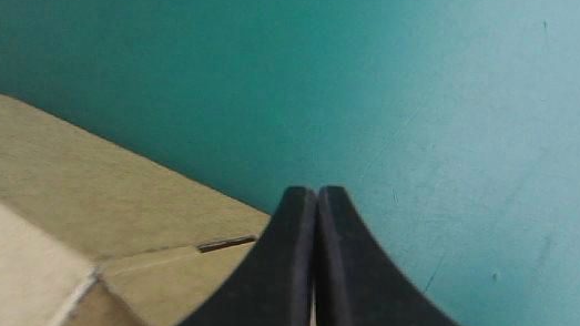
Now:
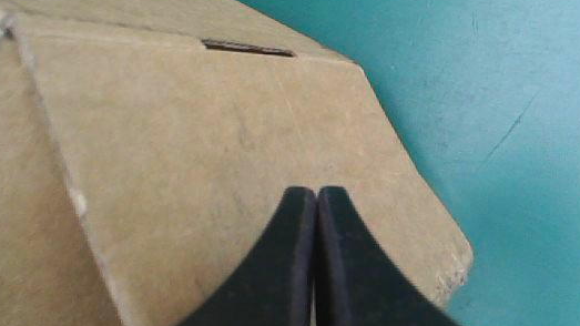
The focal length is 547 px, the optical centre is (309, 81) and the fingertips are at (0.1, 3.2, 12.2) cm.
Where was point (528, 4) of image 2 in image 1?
[432, 183]
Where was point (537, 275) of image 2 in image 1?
out of view
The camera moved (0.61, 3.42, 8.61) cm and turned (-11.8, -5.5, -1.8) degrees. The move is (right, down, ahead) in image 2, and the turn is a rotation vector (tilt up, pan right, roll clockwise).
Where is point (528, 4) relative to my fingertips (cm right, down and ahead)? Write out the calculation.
Match in image 1: (432, 183)
Lens distortion: small
Without the rotation = (432, 183) rotated by (11.8, 5.5, 1.8) degrees = (484, 75)
Shift in y = 75 − 4 = 71 px
Pixels from centre = 75 − 81 = -6 px
Depth = (focal length × move down − pixels from centre × move ahead) / shift = (547 × 3.42 − (-6) × 8.61) / 71 = (1870.74 − (-51.66)) / 71 = 1922.4 / 71 = 27.1 cm
Right of the camera = (x − centre x) × depth / focal length = (528 − 309) × 27.1 / 547 = 10.8 cm
Down from the camera = (y − centre y) × depth / focal length = (4 − 81) × 27.1 / 547 = -3.8 cm
Offset = (right, down, depth) − fingertips = (10.8, -3.8, 27.1) − (0.1, 3.2, 12.2) = (10.7, -7.0, 14.9) cm
Is that point where the fingertips would close? no
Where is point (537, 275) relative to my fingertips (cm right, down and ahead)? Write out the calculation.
Match in image 1: out of view, so can't triangulate
Estimated depth ≈ 25.6 cm
Right of the camera = (x − centre x) × depth / focal length = (537 − 309) × 25.6 / 547 = 10.7 cm
Down from the camera = (y − centre y) × depth / focal length = (275 − 81) × 25.6 / 547 = 9.1 cm
Offset = (right, down, depth) − fingertips = (10.7, 9.1, 25.6) − (0.1, 3.2, 12.2) = (10.6, 5.9, 13.4) cm
Is that point where the fingertips would close? no
